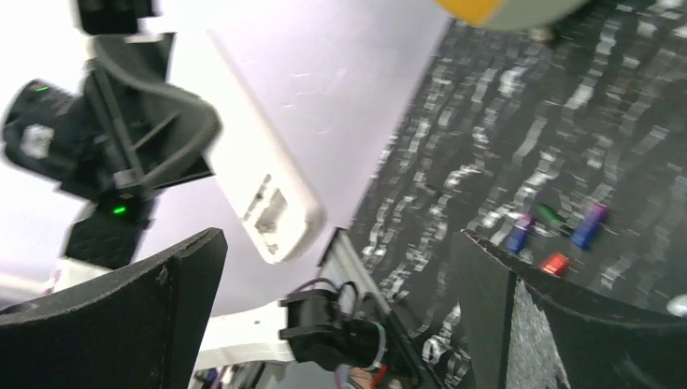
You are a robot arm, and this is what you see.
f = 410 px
Q1. Pixel 232,195 — depth?
1) 8.8 in 2) 4.1 in
A1. 1)

Q2. Pixel 54,324 — depth?
1) 2.6 in 2) 1.4 in
A2. 1)

Q3. Pixel 408,166 — depth?
1) 15.9 in 2) 46.0 in 3) 27.1 in 4) 78.3 in
A3. 3)

Q4. Pixel 196,93 — depth?
1) 8.7 in 2) 4.3 in
A4. 1)

Q5. Pixel 636,155 — depth?
1) 6.3 in 2) 13.3 in
A5. 2)

Q6. Pixel 96,380 — depth?
1) 1.4 in 2) 3.0 in
A6. 2)

Q7. Pixel 159,159 closer than 20 in to the lens?
1) No 2) Yes
A7. 2)

